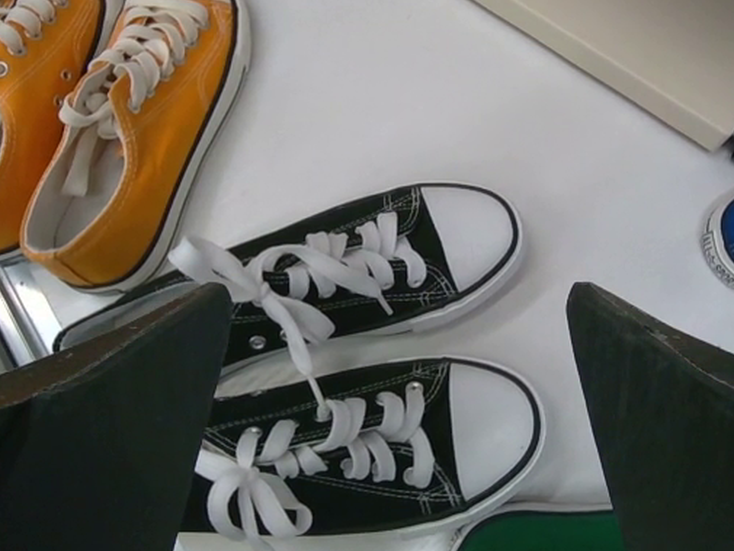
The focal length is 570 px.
**Along the image's horizontal, which way should someone push the orange shoe at (147, 108) to move it toward the black shoe at (438, 250), right or left?**
right

**In image coordinates where x increases rightward, what sign, positive or negative, does the horizontal displacement from the green shoe at (525, 534) to the orange shoe at (147, 108) have?**
negative

**If you index the photo as a matrix with rows counted from the top, does the orange shoe at (147, 108) sit in a later row than the green shoe at (525, 534)?**
no

